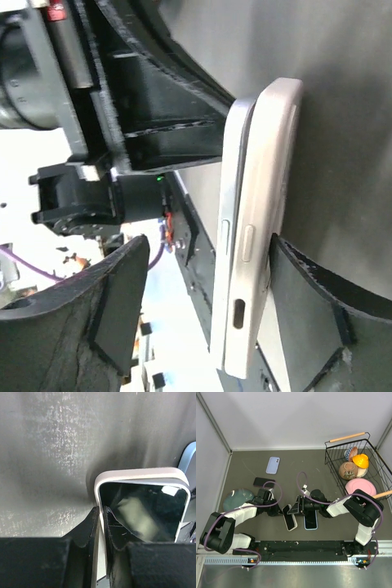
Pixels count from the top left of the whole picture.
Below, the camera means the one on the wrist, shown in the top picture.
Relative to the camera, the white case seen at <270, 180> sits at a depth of 11.8 cm.
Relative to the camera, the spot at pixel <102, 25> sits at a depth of 14.6 cm.
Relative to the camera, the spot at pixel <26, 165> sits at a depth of 66.1 cm.
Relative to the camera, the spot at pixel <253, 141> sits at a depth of 11.3 cm.
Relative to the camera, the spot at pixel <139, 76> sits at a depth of 16.0 cm.
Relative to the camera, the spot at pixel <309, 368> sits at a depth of 8.2 cm.
